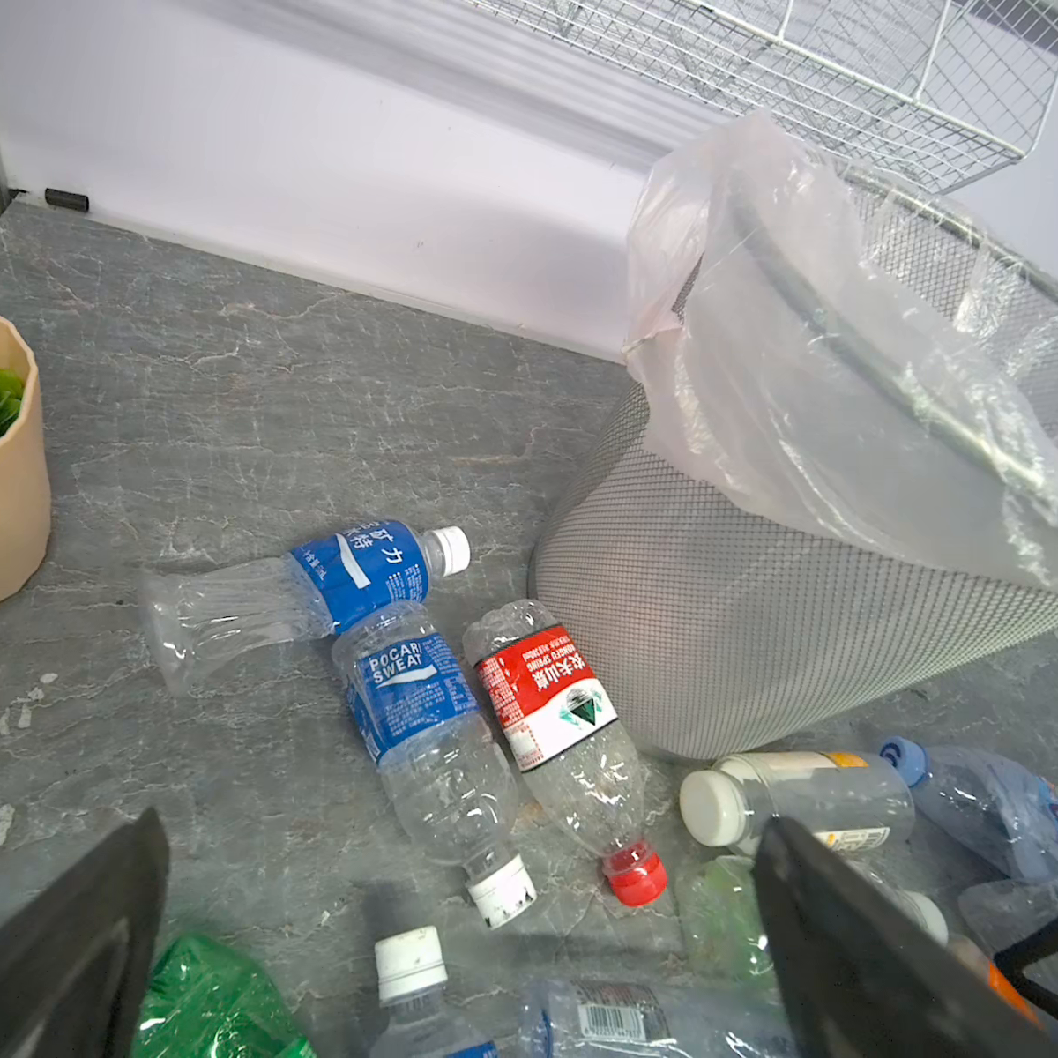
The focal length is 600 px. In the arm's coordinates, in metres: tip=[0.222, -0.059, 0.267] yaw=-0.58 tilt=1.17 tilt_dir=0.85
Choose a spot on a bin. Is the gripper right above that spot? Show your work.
Bin: pixel (731, 642)
Going straight down, the gripper lands at: (272, 980)
Gap right in the picture ≈ 0.202 m
Gap up in the picture ≈ 0.130 m
Picture right, in the arm's axes = (cos(yaw), sin(yaw)) = (cos(-0.58), sin(-0.58)) = (0.836, -0.548)
Picture up, in the arm's axes = (-sin(yaw), cos(yaw)) = (0.548, 0.836)
Move = gap right * picture right + gap up * picture up = 0.202 * (0.836, -0.548) + 0.130 * (0.548, 0.836) = (0.240, -0.002) m
Target = tip + move = (0.222, -0.059) + (0.240, -0.002) = (0.462, -0.061) m
Distance to move = sqrt(0.240^2 + (-0.002)^2) = 0.240 m
Lined up (within 0.02 m)? 0.240 >= 0.02, so no
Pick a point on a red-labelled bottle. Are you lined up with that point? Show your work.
Red-labelled bottle: pixel (548, 706)
Going straight down, the gripper lands at: (272, 980)
Gap right in the picture ≈ 0.134 m
Gap up in the picture ≈ 0.120 m
Picture right, in the arm's axes = (cos(yaw), sin(yaw)) = (cos(-0.58), sin(-0.58)) = (0.836, -0.548)
Picture up, in the arm's axes = (-sin(yaw), cos(yaw)) = (0.548, 0.836)
Move = gap right * picture right + gap up * picture up = 0.134 * (0.836, -0.548) + 0.120 * (0.548, 0.836) = (0.178, 0.027) m
Target = tip + move = (0.222, -0.059) + (0.178, 0.027) = (0.400, -0.032) m
Distance to move = sqrt(0.178^2 + 0.027^2) = 0.180 m
Lined up (within 0.02 m)? 0.180 >= 0.02, so no
